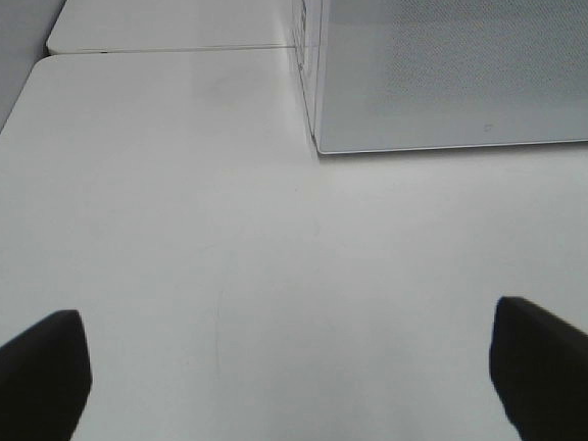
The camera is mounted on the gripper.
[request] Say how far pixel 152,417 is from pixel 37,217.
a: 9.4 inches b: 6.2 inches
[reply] a
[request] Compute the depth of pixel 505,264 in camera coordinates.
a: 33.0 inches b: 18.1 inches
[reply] b
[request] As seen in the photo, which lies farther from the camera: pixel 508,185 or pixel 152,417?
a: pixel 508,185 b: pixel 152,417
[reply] a
